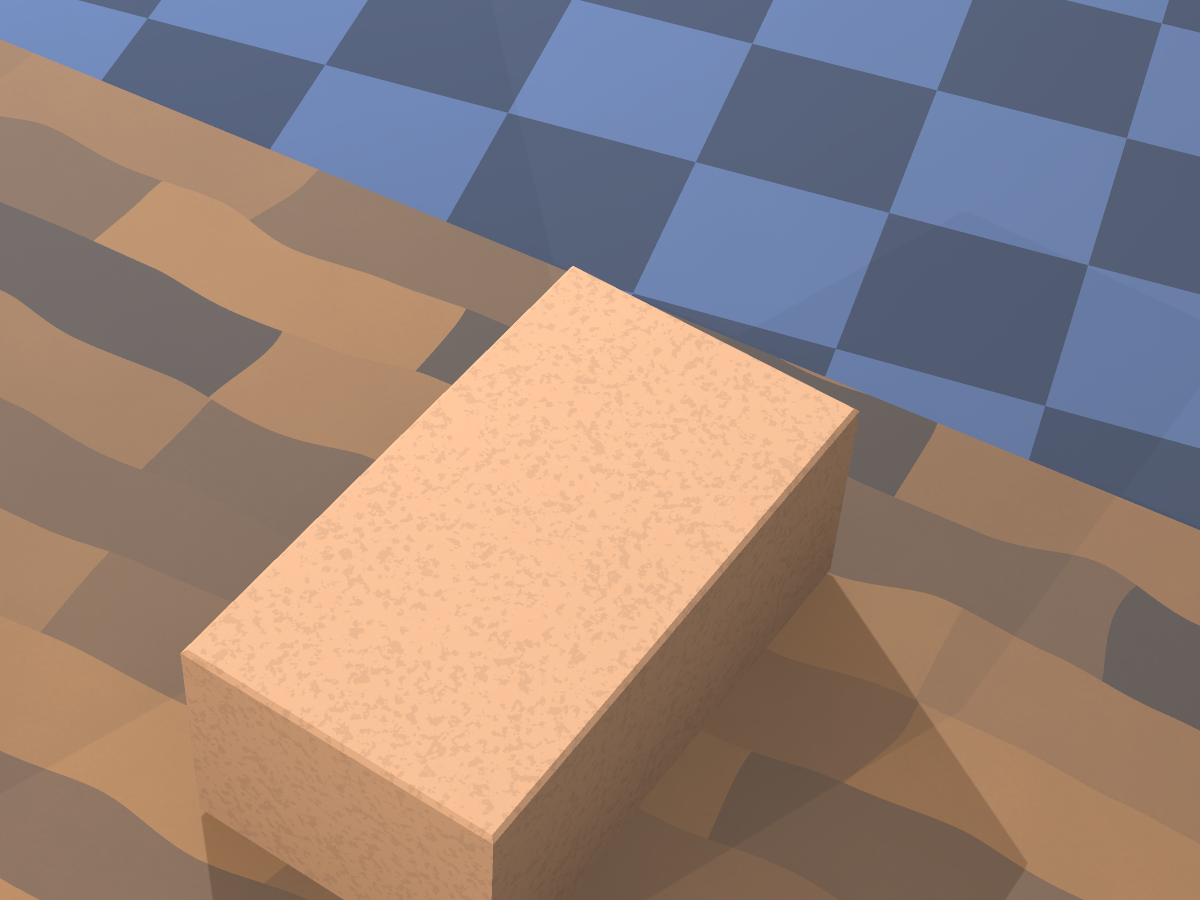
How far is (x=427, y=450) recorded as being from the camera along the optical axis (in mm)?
415

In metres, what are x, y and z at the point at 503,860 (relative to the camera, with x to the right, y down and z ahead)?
(-0.014, 0.061, 0.373)

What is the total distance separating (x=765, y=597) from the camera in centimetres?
42.9

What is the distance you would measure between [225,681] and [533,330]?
0.09 metres

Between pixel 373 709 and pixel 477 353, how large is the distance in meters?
0.13

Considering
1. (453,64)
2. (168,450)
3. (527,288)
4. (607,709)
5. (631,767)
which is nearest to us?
(607,709)

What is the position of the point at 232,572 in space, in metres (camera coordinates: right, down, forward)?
(-0.066, 0.022, 0.452)

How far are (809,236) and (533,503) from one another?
0.13 meters

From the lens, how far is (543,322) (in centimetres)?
43.6

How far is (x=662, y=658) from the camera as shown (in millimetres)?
395

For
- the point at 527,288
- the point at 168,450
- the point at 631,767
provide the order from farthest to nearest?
the point at 527,288, the point at 168,450, the point at 631,767

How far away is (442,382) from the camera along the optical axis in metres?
0.48

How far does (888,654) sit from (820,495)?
0.04 meters

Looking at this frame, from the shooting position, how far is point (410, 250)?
509 millimetres

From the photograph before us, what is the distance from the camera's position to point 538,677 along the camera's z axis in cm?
38.5

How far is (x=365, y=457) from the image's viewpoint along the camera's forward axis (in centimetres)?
47.2

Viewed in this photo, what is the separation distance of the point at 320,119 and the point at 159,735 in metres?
0.16

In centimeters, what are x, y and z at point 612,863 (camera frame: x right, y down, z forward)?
(0.2, 6.8, 41.5)

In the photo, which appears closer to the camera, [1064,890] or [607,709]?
[607,709]

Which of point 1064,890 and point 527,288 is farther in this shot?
point 527,288

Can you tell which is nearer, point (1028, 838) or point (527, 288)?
point (1028, 838)

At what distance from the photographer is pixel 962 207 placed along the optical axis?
0.53 metres
